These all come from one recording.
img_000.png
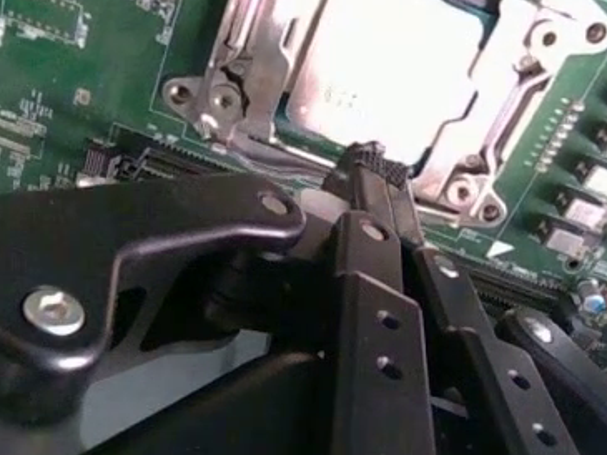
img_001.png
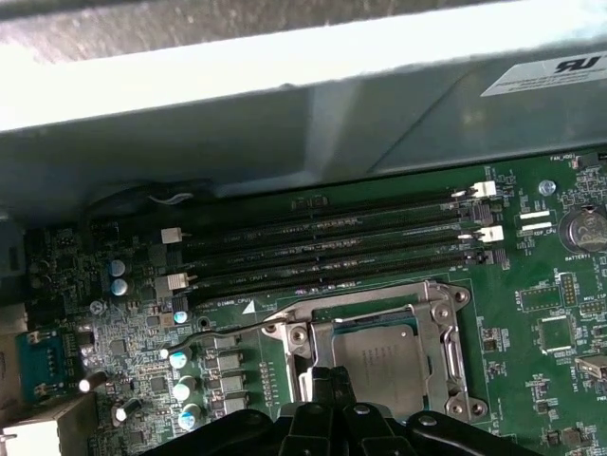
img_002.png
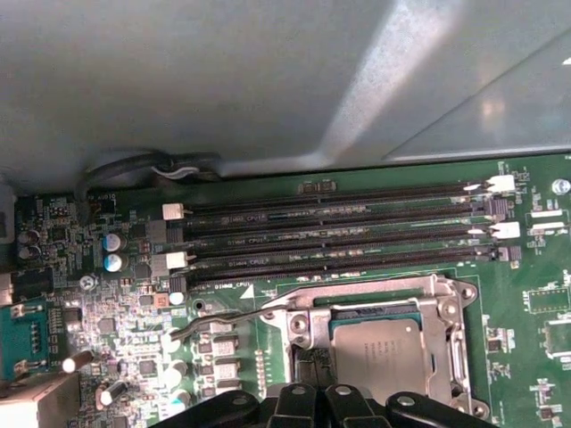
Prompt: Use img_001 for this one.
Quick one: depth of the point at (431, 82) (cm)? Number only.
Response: 7.5

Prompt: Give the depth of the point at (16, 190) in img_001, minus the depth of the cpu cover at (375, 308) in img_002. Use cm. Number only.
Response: -4.4

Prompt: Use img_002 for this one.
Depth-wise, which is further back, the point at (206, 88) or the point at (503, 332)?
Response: point at (503, 332)

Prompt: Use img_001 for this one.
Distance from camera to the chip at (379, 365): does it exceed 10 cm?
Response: yep

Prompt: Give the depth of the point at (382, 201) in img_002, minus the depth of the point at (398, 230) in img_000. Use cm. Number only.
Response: 3.2

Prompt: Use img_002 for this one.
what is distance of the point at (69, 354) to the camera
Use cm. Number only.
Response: 16.1

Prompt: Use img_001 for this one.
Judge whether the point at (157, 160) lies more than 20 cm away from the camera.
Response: nope

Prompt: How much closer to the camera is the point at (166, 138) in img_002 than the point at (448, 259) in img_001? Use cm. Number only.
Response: 7.0

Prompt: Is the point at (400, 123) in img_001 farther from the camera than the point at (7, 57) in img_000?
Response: nope

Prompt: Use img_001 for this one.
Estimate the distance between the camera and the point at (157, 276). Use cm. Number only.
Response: 18.2

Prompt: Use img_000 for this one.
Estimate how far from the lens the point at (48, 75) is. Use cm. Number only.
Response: 18.2

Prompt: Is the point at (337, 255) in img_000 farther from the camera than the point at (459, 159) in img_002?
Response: nope

